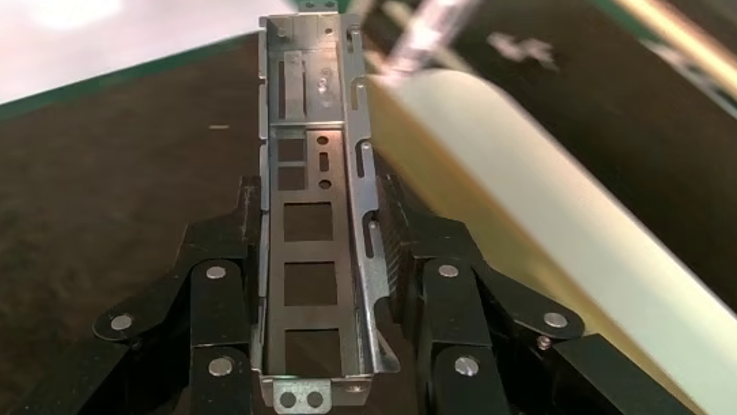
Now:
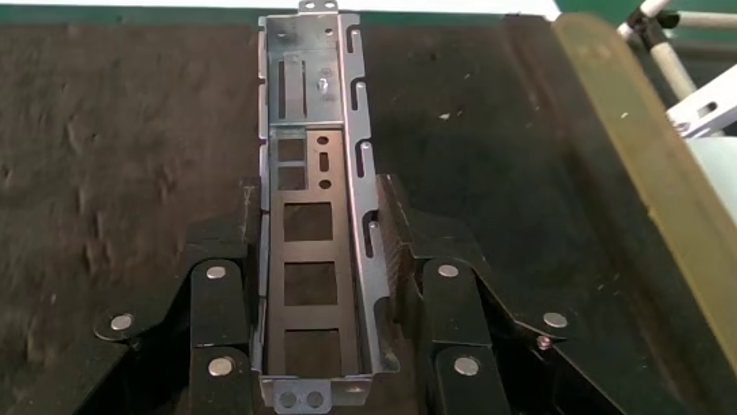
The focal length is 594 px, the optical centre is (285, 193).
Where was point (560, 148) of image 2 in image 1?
hidden
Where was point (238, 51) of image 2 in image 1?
[61, 157]
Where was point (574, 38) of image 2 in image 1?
hidden
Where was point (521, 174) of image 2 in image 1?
hidden
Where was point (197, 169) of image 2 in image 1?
[63, 259]
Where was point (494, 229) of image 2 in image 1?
hidden
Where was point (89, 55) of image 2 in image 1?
out of view
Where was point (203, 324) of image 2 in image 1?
on the gripper
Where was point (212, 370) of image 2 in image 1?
on the gripper
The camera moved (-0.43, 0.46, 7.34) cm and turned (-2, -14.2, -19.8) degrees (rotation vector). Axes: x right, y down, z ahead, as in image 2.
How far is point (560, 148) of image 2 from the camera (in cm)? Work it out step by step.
Same point in image 1: hidden, so can't triangulate
Depth by eye ≈ 25.5 cm
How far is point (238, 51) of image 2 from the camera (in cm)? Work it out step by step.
Same point in image 1: (61, 157)
Lens distortion: small
Without the rotation = (61, 157) rotated by (2, 14.2, 19.8) degrees = (241, 93)
Parallax in y = 93 − 51 = 42 px
Pixels from centre = 93 − 193 = -100 px
Depth = (focal length × move down − pixels from centre × move ahead) ÷ parallax = (594 × 0.46 − (-100) × 7.34) ÷ 42 = (273.24 − (-734)) ÷ 42 = 1007.24 ÷ 42 = 24.0 cm
